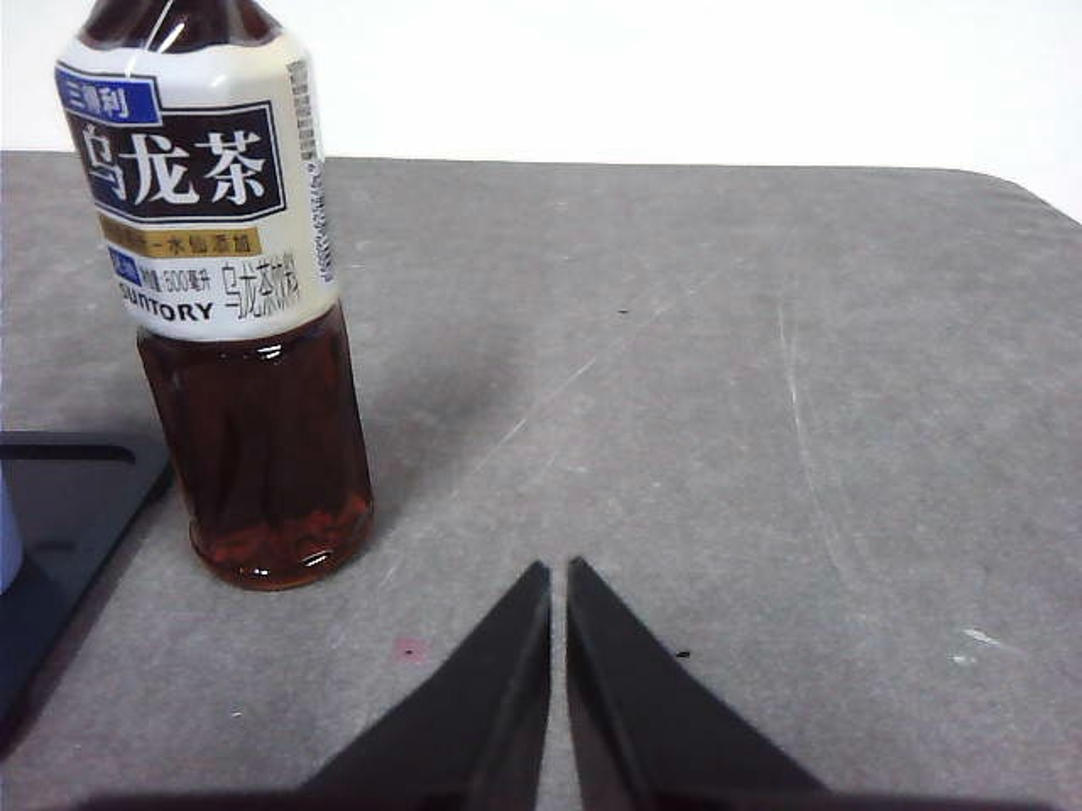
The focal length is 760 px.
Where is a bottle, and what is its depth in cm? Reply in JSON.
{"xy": [186, 93], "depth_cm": 17.8}
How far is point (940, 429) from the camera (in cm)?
35.8
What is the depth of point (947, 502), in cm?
31.5
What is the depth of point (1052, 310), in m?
0.465
